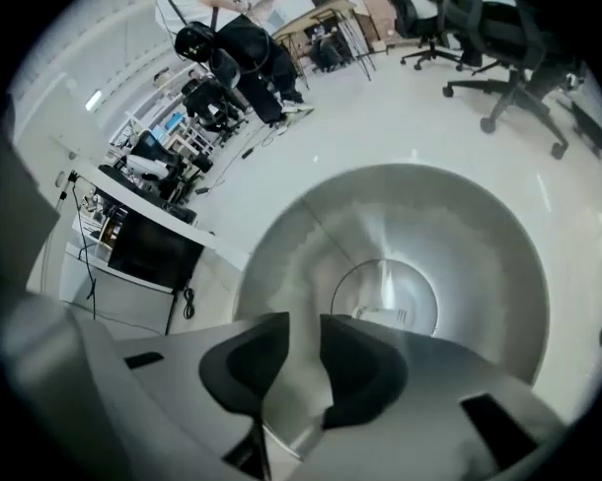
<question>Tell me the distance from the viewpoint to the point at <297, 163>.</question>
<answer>about 71.3 cm</answer>
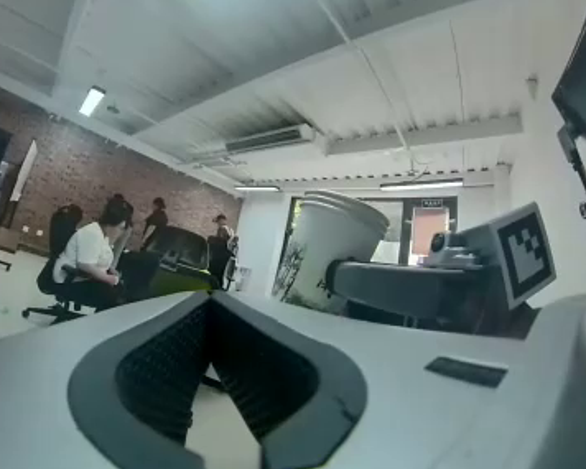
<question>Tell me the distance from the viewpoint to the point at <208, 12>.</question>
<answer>about 140.4 cm</answer>
